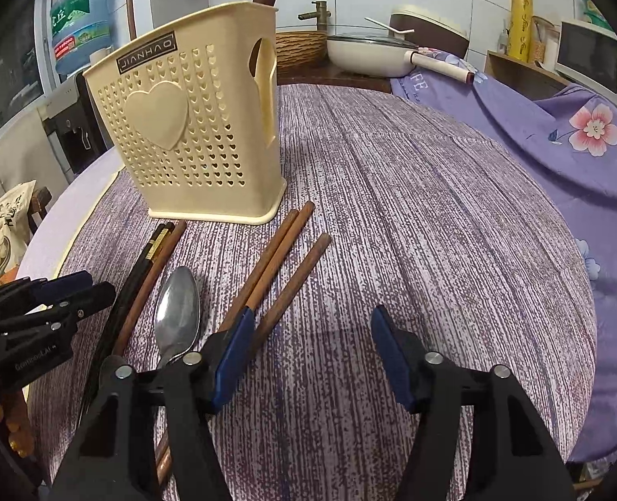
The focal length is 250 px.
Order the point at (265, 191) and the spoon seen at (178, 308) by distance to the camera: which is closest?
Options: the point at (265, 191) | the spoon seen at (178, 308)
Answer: the spoon seen at (178, 308)
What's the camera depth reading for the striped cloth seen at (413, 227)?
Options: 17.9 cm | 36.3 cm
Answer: 17.9 cm
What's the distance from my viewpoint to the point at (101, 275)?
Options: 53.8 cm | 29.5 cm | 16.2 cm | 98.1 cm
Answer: 16.2 cm
